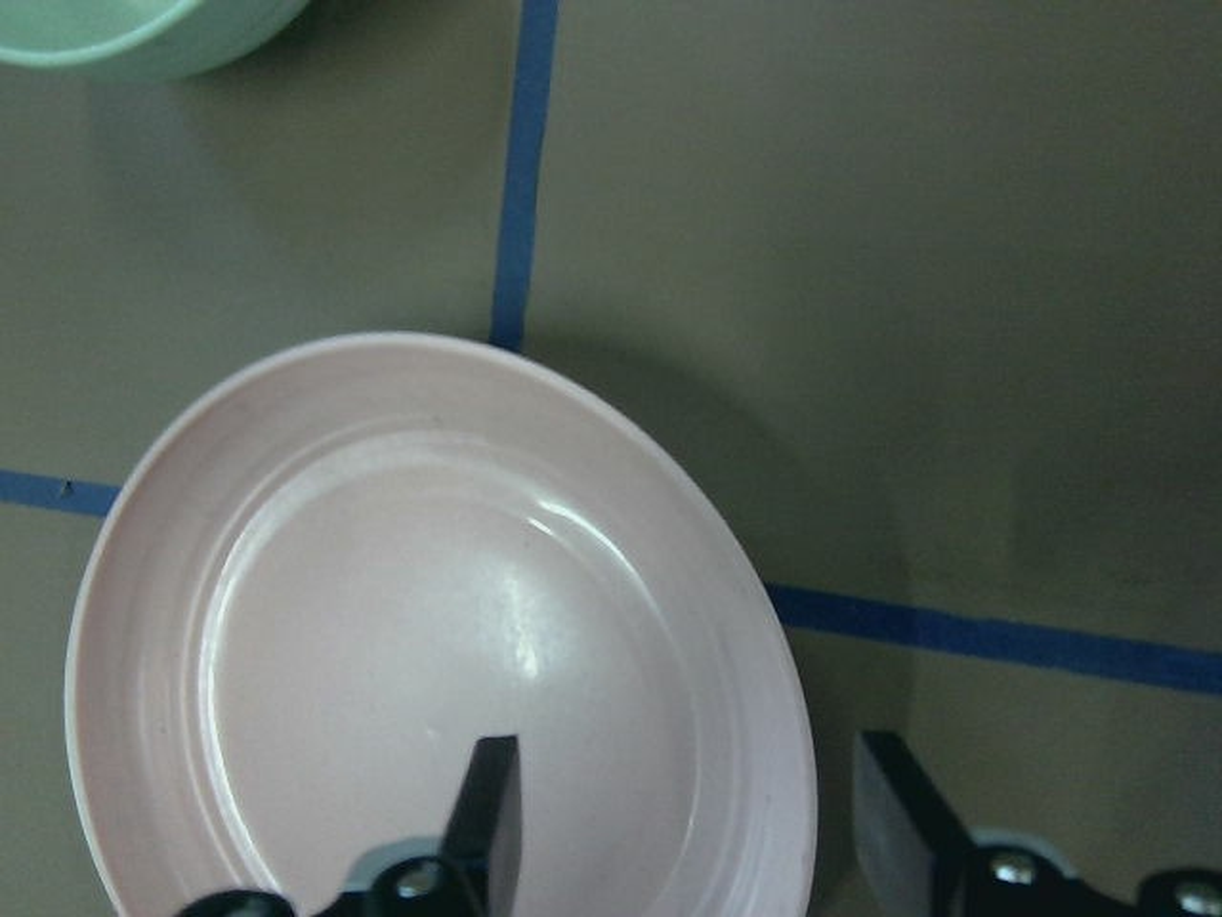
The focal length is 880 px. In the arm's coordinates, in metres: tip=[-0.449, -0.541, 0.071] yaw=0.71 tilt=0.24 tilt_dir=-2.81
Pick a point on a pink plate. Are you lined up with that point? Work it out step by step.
Pink plate: at (401, 549)
Spot straight below the gripper: (721, 686)
Gap right in the image ≈ -0.089 m
Gap up in the image ≈ 0.033 m
Image right, in the arm's axes = (cos(yaw), sin(yaw)) = (cos(0.71), sin(0.71)) = (0.758, 0.652)
Image up, in the arm's axes = (-sin(yaw), cos(yaw)) = (-0.652, 0.758)
Move = gap right × image right + gap up × image up = -0.089 × (0.758, 0.652) + 0.033 × (-0.652, 0.758) = (-0.089, -0.033) m
Goal = tip + move = (-0.449, -0.541) + (-0.089, -0.033) = (-0.538, -0.574) m
Distance to move = √((-0.089)² + (-0.033)²) = 0.095 m
Lined up (within 0.02 m)? 0.095 ≥ 0.02, so no
